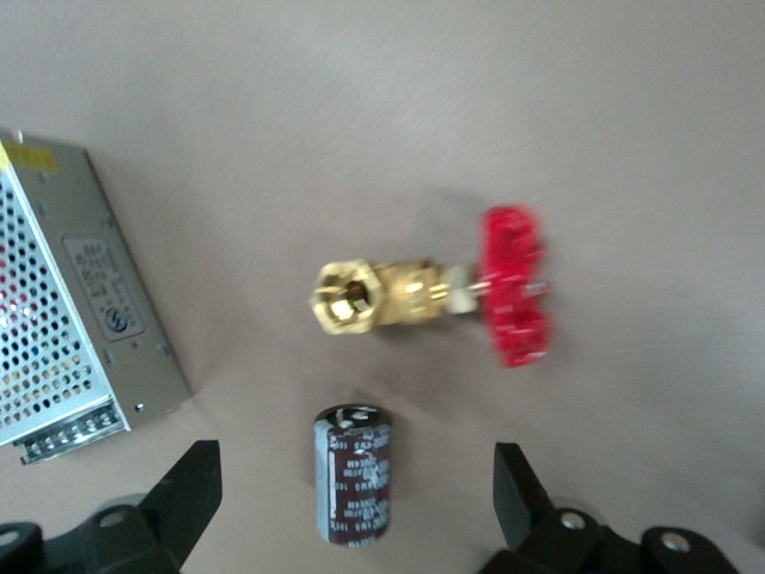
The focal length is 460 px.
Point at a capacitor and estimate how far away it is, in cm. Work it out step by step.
Position in the image: (354, 493)
Edges: (352, 404), (352, 547)
Apparent size = 547 - 404 = 143 px
True size ~ 5.3 cm
Distance = focal length * true size / apparent size = 460 * 5.3 / 143 = 17.0 cm
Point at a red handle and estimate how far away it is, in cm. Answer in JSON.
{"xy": [512, 287], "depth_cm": 13.0}
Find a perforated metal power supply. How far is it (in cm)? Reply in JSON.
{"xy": [66, 323], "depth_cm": 18.3}
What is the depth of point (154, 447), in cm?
22.6
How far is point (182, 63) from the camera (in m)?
0.195
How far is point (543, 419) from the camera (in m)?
0.178
